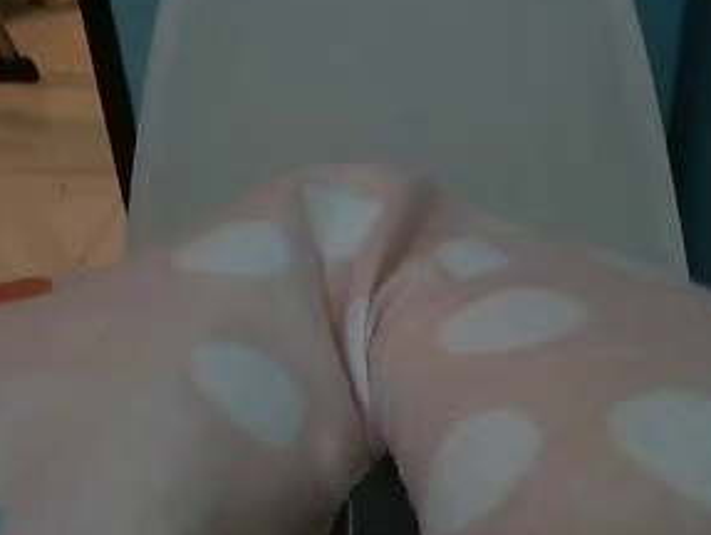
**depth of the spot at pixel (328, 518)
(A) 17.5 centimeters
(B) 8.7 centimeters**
B

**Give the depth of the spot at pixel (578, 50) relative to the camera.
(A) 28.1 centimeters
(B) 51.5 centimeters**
B

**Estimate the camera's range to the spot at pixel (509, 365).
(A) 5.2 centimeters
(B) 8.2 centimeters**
B

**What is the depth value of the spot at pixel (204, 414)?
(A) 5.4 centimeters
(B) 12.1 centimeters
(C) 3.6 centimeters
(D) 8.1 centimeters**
D

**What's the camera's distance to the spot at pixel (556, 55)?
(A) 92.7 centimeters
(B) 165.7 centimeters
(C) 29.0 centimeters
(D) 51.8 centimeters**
D

